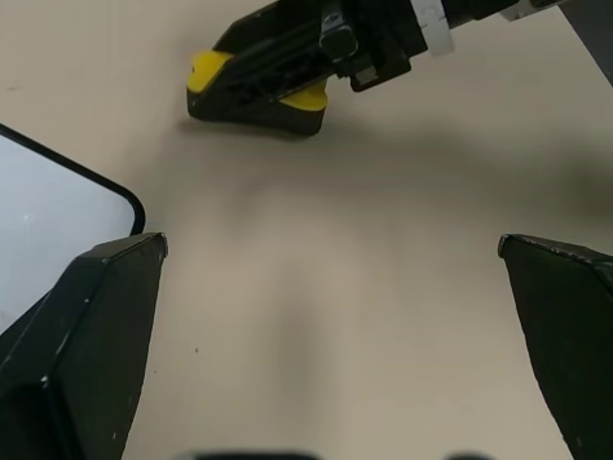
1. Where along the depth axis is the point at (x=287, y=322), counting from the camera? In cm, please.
19.9 cm.
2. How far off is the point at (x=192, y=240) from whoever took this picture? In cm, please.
22.2 cm.
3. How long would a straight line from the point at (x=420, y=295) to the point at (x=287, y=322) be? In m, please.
0.054 m.
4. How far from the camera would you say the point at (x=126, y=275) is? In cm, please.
7.9 cm.
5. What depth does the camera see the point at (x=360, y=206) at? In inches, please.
9.2 in.
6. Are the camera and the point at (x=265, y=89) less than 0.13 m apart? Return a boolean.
False
